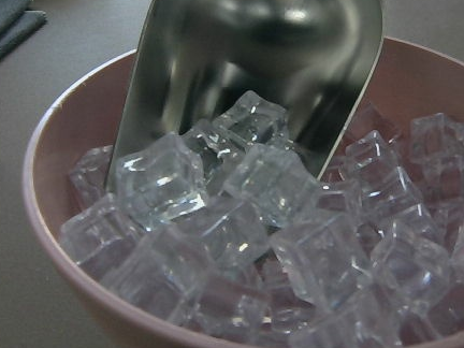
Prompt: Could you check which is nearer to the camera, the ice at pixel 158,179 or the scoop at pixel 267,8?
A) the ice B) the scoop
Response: A) the ice

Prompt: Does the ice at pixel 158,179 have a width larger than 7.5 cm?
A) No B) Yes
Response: A) No

